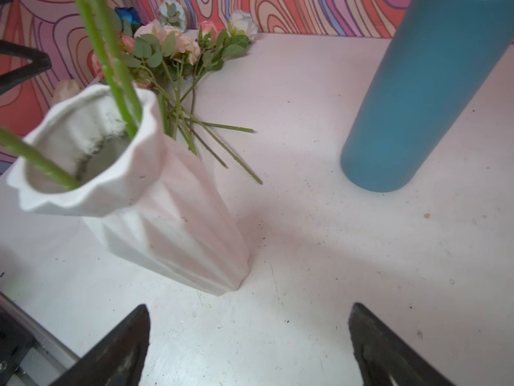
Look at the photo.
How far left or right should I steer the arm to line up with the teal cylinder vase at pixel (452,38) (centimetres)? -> 14.6 right
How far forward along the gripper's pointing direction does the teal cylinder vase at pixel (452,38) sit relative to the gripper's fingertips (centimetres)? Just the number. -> 12.4
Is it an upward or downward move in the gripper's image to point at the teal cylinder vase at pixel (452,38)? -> up
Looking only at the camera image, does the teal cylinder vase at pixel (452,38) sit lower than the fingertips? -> no
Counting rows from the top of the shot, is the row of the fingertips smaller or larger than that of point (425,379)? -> smaller
